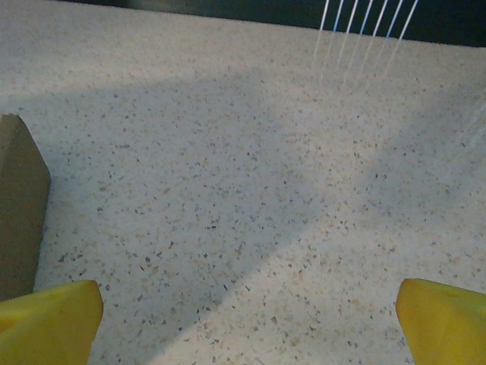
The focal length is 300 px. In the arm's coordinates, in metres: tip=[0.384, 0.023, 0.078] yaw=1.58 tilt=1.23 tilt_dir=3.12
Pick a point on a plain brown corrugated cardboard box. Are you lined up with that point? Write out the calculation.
Plain brown corrugated cardboard box: at (24, 171)
Going straight down, the gripper lands at: (237, 355)
Error right in the image ≈ -0.122 m
Error up in the image ≈ 0.082 m
Image right, in the arm's axes = (cos(yaw), sin(yaw)) = (cos(1.58), sin(1.58)) = (-0.009, 1.000)
Image up, in the arm's axes = (-sin(yaw), cos(yaw)) = (-1.000, -0.009)
Move = error right × image right + error up × image up = -0.122 × (-0.009, 1.000) + 0.082 × (-1.000, -0.009) = (-0.081, -0.123) m
Goal = tip + move = (0.384, 0.023) + (-0.081, -0.123) = (0.303, -0.100) m
Distance to move = √((-0.081)² + (-0.123)²) = 0.147 m
Lined up (within 0.02 m)? 0.147 ≥ 0.02, so no
